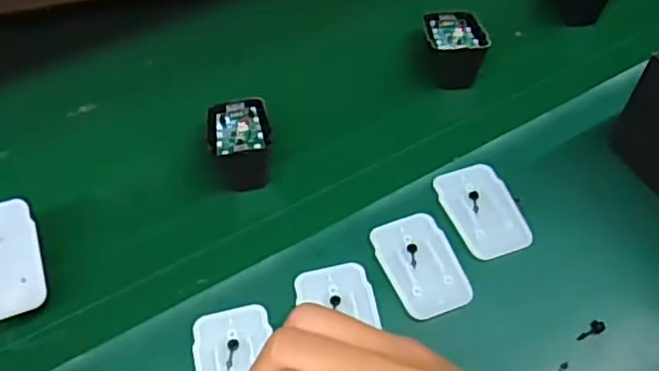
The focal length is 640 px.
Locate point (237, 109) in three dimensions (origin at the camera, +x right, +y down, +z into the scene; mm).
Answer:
(-66, -55, 465)

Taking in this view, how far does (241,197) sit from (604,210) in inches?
9.53

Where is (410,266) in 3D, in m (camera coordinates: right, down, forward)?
(0.050, 0.050, 0.398)

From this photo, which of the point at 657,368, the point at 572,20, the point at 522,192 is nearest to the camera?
the point at 657,368

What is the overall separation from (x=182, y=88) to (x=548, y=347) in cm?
33.0

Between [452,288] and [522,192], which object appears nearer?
[452,288]

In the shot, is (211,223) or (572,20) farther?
(572,20)

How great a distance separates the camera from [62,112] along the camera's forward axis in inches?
19.66

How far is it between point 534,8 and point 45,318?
0.458 metres

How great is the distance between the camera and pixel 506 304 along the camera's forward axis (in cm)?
38.7

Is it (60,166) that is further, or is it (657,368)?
(60,166)

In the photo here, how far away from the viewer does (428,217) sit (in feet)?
1.373

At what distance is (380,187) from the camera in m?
0.442

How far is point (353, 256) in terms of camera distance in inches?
16.06

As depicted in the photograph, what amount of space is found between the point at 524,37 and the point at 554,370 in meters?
0.297

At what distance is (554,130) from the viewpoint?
0.459m

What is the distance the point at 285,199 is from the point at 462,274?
0.131 metres

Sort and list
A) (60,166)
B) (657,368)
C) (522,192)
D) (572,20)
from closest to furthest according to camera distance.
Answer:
(657,368) < (522,192) < (60,166) < (572,20)

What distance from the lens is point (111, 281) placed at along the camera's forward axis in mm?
410

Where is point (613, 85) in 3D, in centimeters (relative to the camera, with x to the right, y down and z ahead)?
(21.5, -7.6, 48.5)

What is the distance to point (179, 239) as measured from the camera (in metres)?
0.431

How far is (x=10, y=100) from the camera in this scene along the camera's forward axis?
503 millimetres

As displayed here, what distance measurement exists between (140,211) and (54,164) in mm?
81
